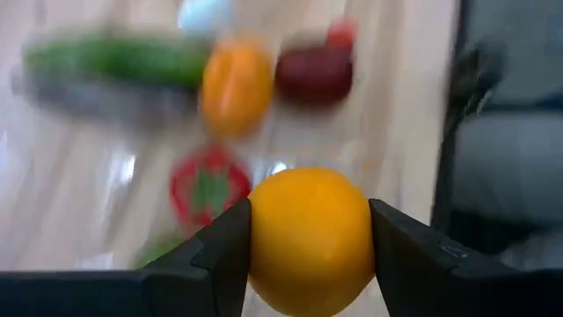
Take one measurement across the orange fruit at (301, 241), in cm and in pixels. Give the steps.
Actual size ≈ 3.9 cm
Opposite edges: (250, 242), (371, 241)
Size in the image = sqrt((371 - 250)^2 + (242 - 241)^2) = 121 px
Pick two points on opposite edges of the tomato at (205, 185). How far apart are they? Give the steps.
Actual size ≈ 5.8 cm
Opposite edges: (175, 208), (237, 162)
Size in the image = sqrt((237 - 175)^2 + (208 - 162)^2) = 77 px
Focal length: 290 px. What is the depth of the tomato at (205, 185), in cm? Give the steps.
Depth = focal length * actual size / size in the image = 290 * 5.8 / 77 = 21.8 cm
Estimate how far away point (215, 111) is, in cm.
24.6
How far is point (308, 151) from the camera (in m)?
0.299
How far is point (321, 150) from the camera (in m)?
0.301
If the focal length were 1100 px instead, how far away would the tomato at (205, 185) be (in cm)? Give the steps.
Depth = focal length * actual size / size in the image = 1100 * 5.8 / 77 = 82.9 cm
